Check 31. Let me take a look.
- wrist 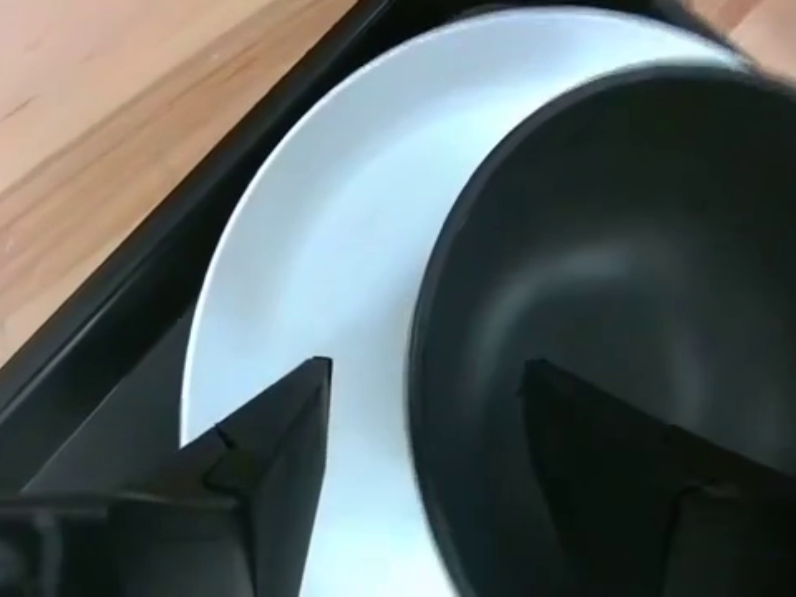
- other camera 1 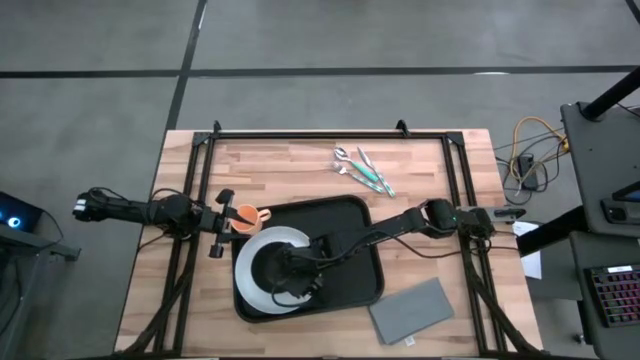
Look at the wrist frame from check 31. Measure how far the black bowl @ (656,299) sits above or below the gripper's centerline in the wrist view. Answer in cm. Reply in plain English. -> Aligning the fingers with the black bowl @ (656,299), as seen in the wrist camera, takes a vertical move of 0.3 centimeters up.
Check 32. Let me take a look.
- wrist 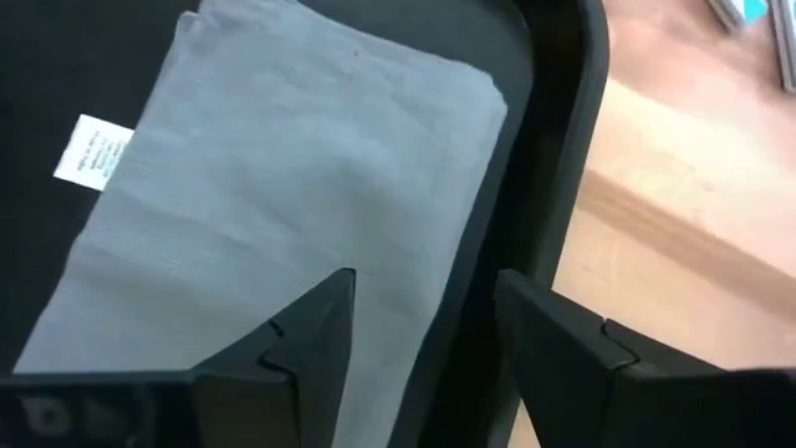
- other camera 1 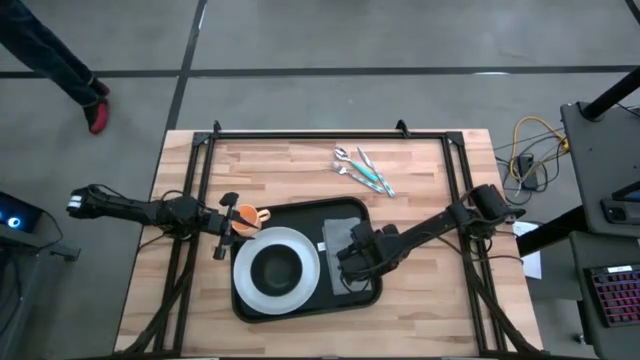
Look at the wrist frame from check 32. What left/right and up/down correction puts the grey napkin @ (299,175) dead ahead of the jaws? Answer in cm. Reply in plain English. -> To center the grey napkin @ (299,175) on the tool axis, the gripper moves 4.4 centimeters to the left and 2.1 centimeters up.
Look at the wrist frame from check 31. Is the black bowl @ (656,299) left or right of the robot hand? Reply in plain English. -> In the photo, the black bowl @ (656,299) is found to the right of the gripper.
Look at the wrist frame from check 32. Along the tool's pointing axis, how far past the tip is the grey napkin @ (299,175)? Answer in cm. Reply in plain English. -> The along-axis distance from the fingertips to the grey napkin @ (299,175) works out to 4.4 centimeters.
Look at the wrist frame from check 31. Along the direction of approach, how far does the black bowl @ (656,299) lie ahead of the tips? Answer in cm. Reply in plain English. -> Depth-wise, along the approach, the black bowl @ (656,299) lies in front of the fingers by 4.4 centimeters.
